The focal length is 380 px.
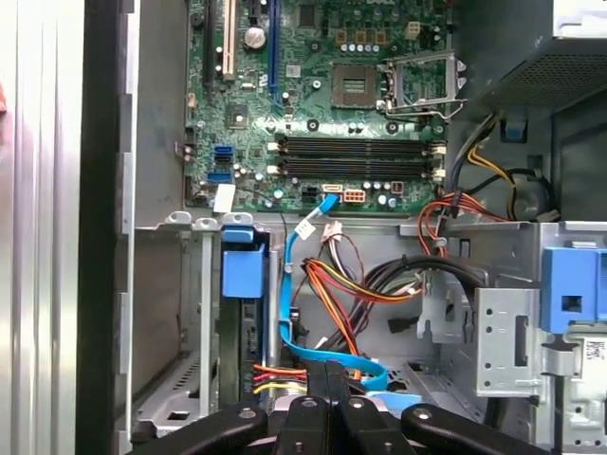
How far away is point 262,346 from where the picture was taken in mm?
226

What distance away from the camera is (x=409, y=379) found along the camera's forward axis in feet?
1.096

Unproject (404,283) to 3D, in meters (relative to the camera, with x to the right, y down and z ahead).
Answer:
(0.094, 0.048, 0.350)

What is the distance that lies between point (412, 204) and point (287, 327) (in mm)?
167

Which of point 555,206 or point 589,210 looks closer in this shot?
point 589,210

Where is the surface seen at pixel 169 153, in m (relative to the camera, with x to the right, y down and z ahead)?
(-0.118, -0.069, 0.327)

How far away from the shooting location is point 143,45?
0.274 m

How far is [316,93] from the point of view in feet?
1.172

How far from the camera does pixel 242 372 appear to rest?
0.218 metres

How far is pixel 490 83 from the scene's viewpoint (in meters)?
0.287

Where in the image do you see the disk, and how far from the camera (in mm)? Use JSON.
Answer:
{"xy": [243, 275], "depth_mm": 215}

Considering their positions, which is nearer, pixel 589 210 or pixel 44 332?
pixel 589 210

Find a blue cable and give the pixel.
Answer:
(286, 296)

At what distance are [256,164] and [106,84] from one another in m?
0.169

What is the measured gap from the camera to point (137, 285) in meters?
0.268

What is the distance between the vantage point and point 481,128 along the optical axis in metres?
0.343

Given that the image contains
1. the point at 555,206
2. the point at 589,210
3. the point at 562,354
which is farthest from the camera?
the point at 555,206

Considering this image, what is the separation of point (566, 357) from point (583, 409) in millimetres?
35

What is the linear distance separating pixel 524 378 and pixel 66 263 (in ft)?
1.324
